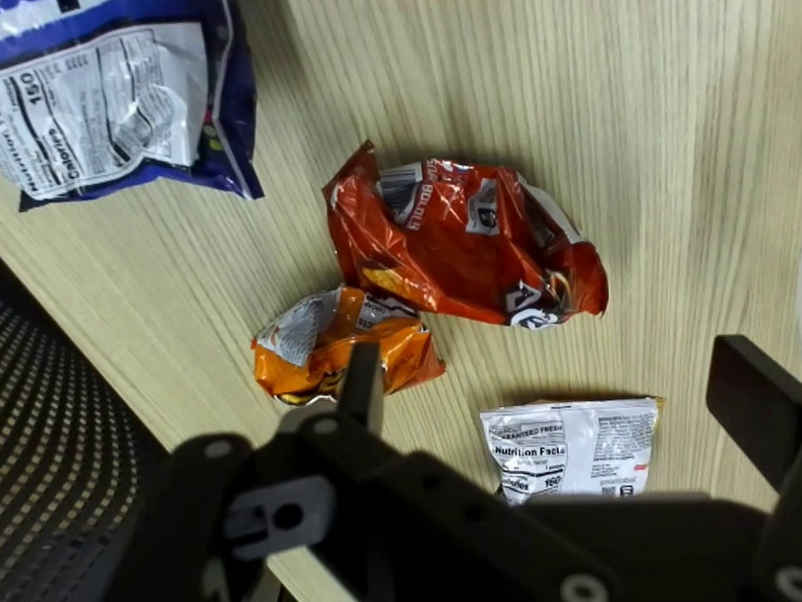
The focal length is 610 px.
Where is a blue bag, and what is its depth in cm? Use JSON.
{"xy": [104, 84], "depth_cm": 22.5}
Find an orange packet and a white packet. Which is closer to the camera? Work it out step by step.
Orange packet: pixel (338, 318), depth ≈ 32.0 cm
White packet: pixel (569, 448), depth ≈ 38.2 cm
Compare the depths: 32.0 < 38.2
Answer: orange packet
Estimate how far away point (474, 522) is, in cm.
8.1
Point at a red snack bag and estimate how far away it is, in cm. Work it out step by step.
Pixel: (457, 241)
Edge pixels: (328, 213), (601, 265)
Size in the image = sqrt((601 - 328)^2 + (265 - 213)^2) = 278 px
Actual size ≈ 12.3 cm
Depth = focal length * actual size / size in the image = 610 * 12.3 / 278 = 27.0 cm
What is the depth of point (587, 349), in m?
0.376
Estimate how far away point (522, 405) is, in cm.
41.0
